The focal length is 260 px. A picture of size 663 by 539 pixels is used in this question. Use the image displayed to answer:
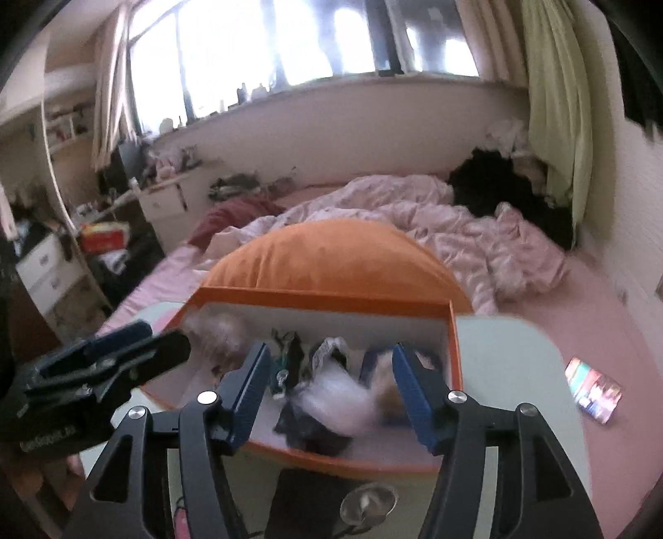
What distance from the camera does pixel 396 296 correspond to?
0.911ft

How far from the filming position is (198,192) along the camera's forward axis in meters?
1.274

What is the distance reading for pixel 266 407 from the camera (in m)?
0.190

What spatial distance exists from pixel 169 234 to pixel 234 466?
1519 millimetres

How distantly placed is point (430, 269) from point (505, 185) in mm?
878

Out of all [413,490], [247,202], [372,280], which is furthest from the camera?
[247,202]

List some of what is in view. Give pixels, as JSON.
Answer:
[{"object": "colourful packet", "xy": [593, 390]}]

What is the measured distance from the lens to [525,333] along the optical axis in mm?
214

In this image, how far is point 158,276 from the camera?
2.900ft

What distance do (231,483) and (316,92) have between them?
1.475m

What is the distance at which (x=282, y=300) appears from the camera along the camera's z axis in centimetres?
22.1

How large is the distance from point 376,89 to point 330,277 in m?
1.204

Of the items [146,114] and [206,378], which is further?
[146,114]

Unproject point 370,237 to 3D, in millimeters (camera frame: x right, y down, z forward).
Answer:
(52, -61, 338)

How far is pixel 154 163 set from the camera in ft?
4.447

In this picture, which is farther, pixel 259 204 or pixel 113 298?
pixel 113 298

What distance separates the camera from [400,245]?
32.4 centimetres

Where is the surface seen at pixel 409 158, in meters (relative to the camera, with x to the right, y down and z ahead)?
(0.404, -0.644, 1.173)
